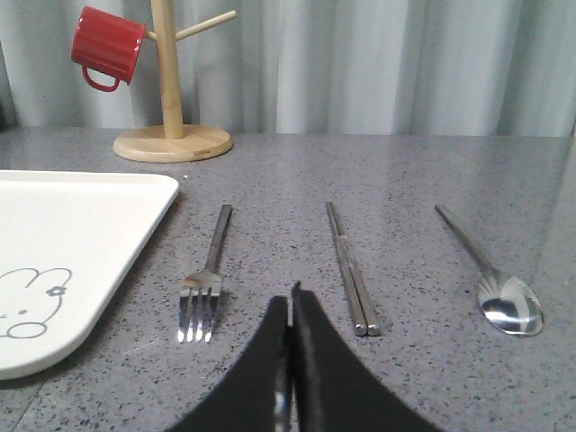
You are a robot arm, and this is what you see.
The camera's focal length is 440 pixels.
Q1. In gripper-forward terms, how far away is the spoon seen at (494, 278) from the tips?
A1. 17.4 cm

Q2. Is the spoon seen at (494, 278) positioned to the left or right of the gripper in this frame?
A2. right

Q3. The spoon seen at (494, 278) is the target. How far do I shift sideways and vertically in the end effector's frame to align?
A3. 14.0 cm to the right, then 8.4 cm down

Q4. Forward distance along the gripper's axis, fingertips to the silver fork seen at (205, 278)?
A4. 14.8 cm

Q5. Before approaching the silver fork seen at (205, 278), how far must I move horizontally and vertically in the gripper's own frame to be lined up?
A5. 5.4 cm to the left, then 7.0 cm down

